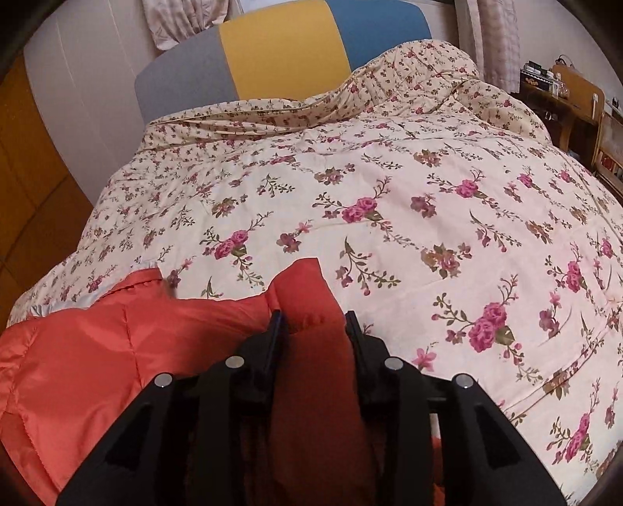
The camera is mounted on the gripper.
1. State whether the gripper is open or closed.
Closed on the red-orange fabric
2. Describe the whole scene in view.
A black two-fingered gripper is pinching a puffy red-orange fabric item, possibly a jacket, in front of a bed. The bed is covered with pale bedding patterned with pink flowers, and a grey, yellow and blue panel stands behind it. A wooden desk or table with small items on it is in the background at the upper right.
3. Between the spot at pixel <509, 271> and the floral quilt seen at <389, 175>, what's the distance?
126 millimeters
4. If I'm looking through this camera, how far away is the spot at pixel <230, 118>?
627 millimeters
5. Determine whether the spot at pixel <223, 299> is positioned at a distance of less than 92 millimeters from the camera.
nope
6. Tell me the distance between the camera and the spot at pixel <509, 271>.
115 millimeters
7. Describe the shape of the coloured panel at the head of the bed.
It is a wide panel with a curved, rounded top edge, though the wide-angle lens may exaggerate the curve.
